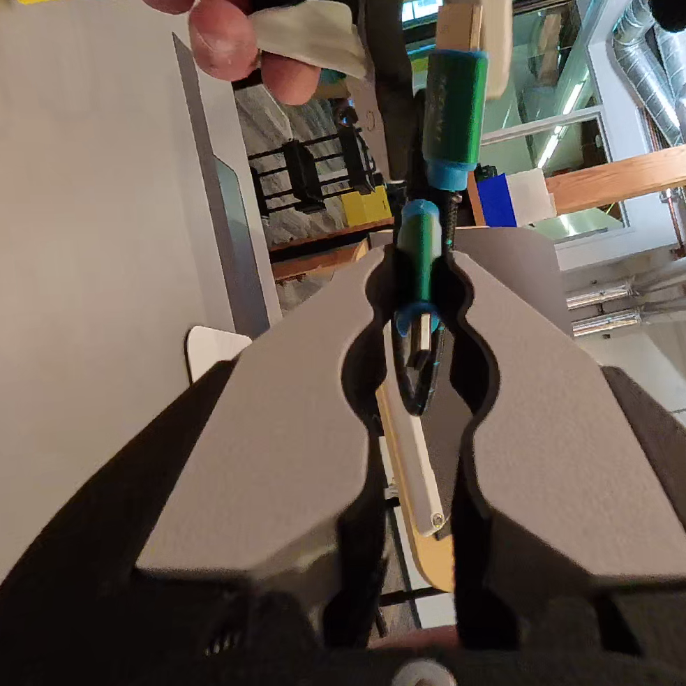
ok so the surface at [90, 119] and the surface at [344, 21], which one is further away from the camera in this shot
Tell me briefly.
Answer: Looks like the surface at [90, 119].
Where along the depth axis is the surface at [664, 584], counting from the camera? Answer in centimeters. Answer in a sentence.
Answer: Its depth is about 6.0 centimetres.
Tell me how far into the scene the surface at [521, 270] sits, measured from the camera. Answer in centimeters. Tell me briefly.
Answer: 65.2 centimetres from the camera.
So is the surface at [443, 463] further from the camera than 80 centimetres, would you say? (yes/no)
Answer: No
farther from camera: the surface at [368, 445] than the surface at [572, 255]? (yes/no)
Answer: No
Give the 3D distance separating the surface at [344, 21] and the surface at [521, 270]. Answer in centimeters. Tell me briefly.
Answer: Estimated: 50.7 centimetres.
